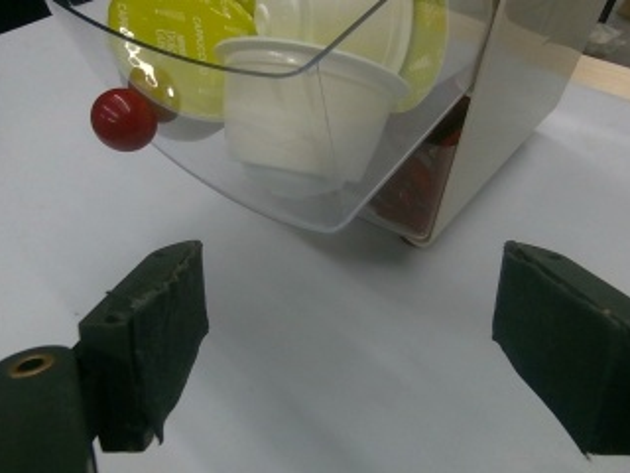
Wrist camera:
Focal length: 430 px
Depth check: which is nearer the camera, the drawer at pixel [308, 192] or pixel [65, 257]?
The drawer at pixel [308, 192] is closest.
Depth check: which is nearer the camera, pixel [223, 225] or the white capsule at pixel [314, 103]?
The white capsule at pixel [314, 103] is closest.
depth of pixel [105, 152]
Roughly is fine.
0.30 m or so.
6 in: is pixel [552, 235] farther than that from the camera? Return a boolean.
True
